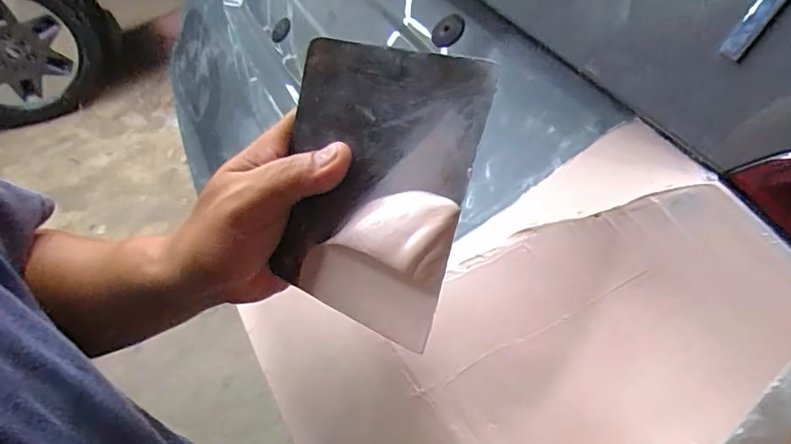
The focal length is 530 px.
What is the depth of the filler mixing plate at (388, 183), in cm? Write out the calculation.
Opposite edges: (432, 52), (359, 324)
Actual size: about 14.0 cm
Size in the image = sqrt((432 - 359)^2 + (324 - 52)^2) = 282 px
Depth = focal length * actual size / size in the image = 530 * 14.0 / 282 = 26.3 cm
